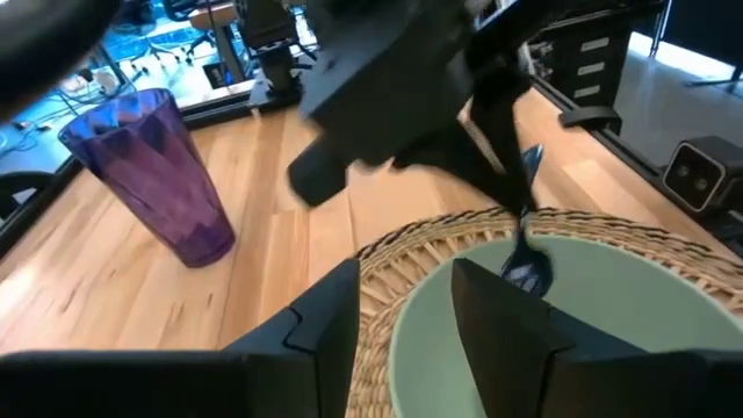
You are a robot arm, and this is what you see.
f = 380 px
* **side shift to align with the bowl near (622,294):** 12.5 centimetres right
* **the spoon near (527,266) sideways distance from gripper:** 8.0 centimetres right
* **end effector approach distance the spoon near (527,266):** 10.0 centimetres
* **up-down alignment to the bowl near (622,294), tool frame:** 5.5 centimetres down
